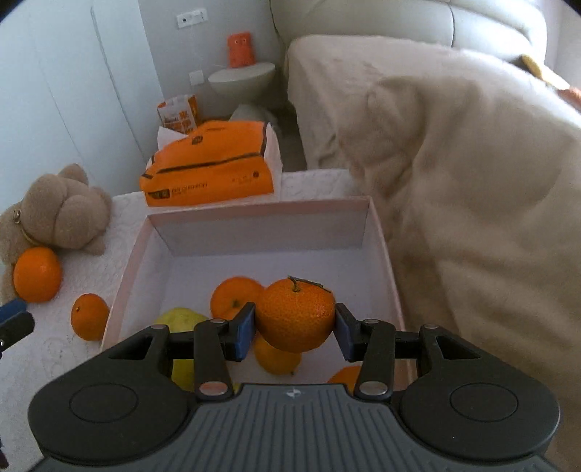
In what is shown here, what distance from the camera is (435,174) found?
6.97 inches

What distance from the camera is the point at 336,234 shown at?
23.5 centimetres

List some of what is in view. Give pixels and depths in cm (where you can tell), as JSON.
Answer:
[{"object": "orange tissue pack", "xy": [210, 167], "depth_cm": 25.9}, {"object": "white box", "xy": [254, 212], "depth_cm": 21.5}, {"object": "small orange", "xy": [89, 316], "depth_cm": 19.2}, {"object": "beige blanket", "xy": [472, 174], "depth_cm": 15.1}, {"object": "teddy bear", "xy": [58, 210]}, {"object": "stemmed mandarin", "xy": [296, 312], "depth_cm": 11.1}]

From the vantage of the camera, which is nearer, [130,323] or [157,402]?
[157,402]

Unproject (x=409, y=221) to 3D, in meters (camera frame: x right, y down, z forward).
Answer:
(0.090, -0.019, 0.199)

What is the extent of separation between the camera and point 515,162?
0.12m

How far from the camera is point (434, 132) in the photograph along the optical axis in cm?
17.4

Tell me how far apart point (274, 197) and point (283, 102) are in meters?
1.34

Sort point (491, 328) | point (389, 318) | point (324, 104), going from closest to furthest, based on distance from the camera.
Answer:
point (491, 328) → point (389, 318) → point (324, 104)

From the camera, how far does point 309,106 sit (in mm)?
639

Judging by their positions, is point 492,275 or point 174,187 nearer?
point 492,275

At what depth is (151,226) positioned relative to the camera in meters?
0.22

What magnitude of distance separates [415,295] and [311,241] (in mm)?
102

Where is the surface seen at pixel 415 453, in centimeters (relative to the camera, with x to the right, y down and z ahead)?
(2.2, 3.8, 3.4)

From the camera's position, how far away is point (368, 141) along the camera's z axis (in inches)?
8.69

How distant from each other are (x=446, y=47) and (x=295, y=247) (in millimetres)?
1429

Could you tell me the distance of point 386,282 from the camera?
0.551 feet

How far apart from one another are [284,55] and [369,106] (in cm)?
127.7
